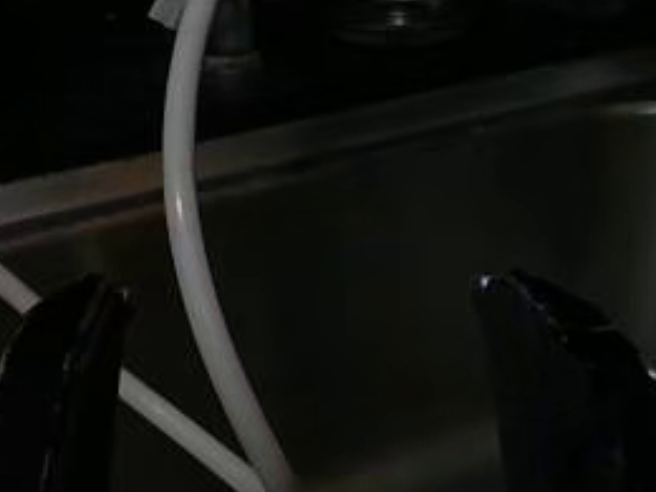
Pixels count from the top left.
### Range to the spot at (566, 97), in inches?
21 inches

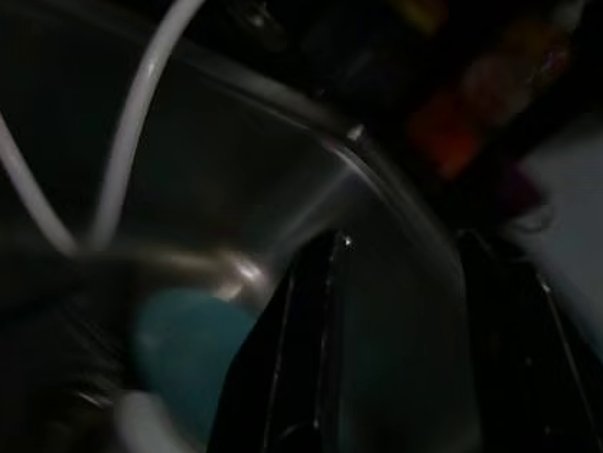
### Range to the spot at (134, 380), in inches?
18 inches

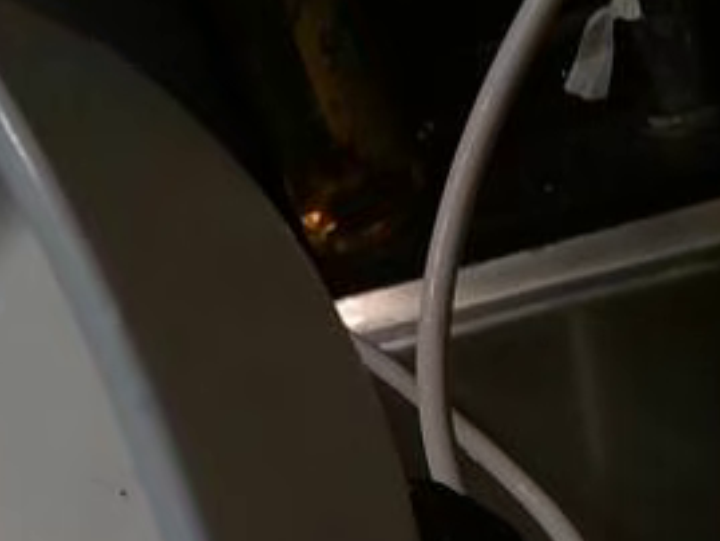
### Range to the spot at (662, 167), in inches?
19 inches

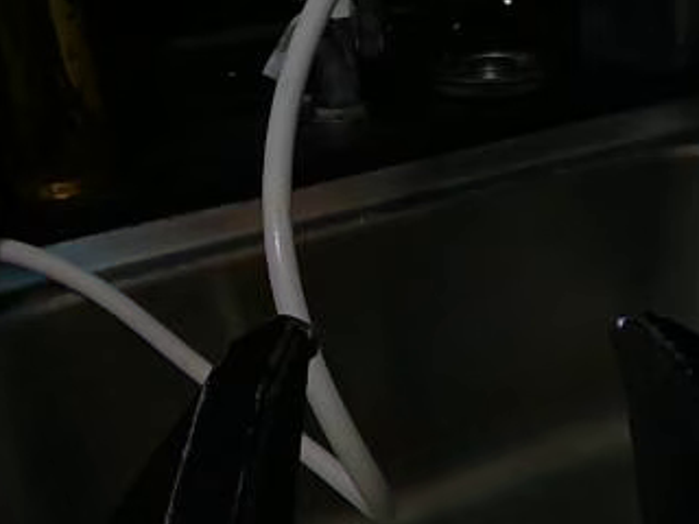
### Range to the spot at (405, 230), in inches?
18 inches

